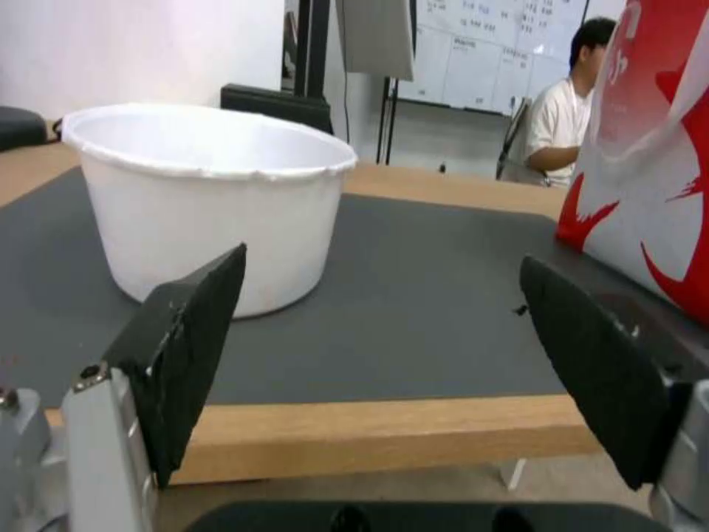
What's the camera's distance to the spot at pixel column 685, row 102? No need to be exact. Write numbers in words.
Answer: Three hundred fifty-six millimetres
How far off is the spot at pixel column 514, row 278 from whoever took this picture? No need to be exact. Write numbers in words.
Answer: Four hundred sixty-eight millimetres
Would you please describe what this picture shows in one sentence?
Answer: A gripper's two black fingers are open in front of a table with a dark mat, a white bowl and a red and white bag, while a person sits near a whiteboard in the background.
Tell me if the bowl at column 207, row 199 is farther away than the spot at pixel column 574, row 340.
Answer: Yes
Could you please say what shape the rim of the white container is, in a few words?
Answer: Round, with a slightly wavy edge
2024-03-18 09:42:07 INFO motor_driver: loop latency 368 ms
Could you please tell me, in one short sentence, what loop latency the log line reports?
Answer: The reported loop latency is 368 ms.
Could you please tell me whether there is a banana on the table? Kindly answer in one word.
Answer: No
